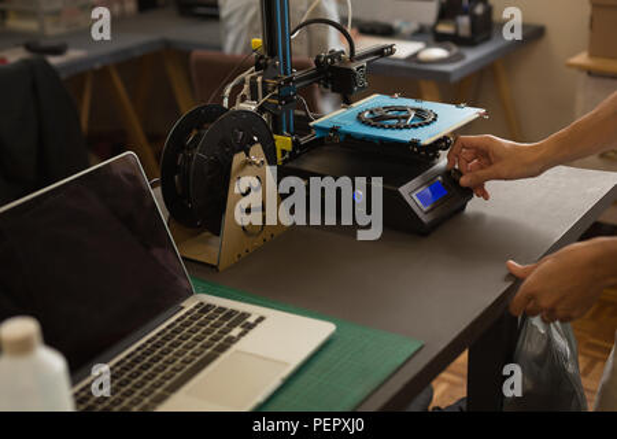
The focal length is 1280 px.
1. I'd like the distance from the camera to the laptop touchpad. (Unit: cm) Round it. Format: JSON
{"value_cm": 128}
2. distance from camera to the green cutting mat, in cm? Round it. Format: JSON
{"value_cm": 132}
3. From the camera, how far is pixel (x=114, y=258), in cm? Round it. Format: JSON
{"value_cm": 136}
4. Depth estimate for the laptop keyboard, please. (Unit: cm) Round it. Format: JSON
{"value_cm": 132}
